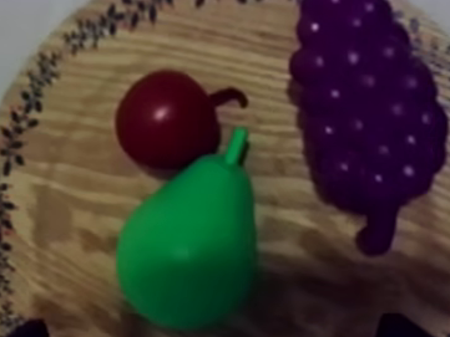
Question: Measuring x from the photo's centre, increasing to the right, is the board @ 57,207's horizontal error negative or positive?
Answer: negative

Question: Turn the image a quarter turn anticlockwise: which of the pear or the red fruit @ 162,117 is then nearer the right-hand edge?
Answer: the pear

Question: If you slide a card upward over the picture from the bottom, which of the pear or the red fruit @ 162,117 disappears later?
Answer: the red fruit

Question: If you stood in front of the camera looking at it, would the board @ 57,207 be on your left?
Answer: no

